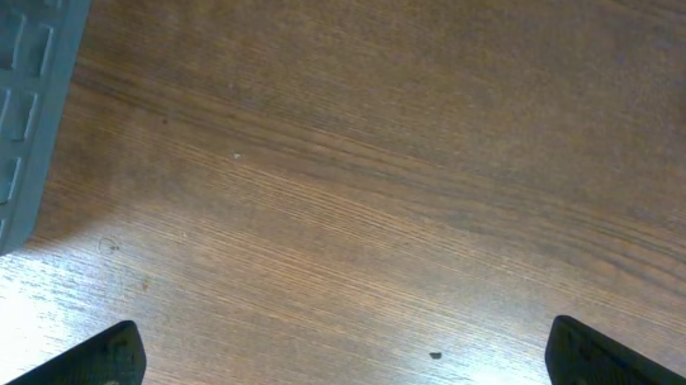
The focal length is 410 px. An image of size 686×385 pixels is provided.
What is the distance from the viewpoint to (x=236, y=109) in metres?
0.28

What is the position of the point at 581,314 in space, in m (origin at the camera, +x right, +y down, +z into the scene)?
(0.172, 0.088, 0.291)

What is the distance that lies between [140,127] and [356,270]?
6.89 inches

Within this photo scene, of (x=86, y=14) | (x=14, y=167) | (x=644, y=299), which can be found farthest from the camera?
(x=644, y=299)

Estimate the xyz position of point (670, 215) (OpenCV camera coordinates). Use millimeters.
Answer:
(231, 17, 285)

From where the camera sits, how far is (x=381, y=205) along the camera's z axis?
282mm

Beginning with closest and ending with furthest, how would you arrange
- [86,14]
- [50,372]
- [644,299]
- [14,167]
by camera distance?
[50,372]
[14,167]
[86,14]
[644,299]

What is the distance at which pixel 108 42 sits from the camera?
270 mm

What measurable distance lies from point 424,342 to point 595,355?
228 millimetres

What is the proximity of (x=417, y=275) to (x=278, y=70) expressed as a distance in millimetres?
169

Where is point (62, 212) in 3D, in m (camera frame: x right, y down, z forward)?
(-0.190, 0.013, 0.279)

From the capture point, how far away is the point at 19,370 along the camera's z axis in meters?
0.29

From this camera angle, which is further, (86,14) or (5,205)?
(86,14)

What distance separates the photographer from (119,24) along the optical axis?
0.883ft

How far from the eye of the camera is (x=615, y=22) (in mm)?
273

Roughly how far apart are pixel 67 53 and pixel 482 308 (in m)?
0.32

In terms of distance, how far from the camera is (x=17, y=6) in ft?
0.65

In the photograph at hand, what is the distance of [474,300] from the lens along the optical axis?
0.948 feet

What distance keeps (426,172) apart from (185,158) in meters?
0.16

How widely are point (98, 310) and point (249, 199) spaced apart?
0.13 m

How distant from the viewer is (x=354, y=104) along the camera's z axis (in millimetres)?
276

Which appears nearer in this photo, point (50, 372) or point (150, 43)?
point (50, 372)

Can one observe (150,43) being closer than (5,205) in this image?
No
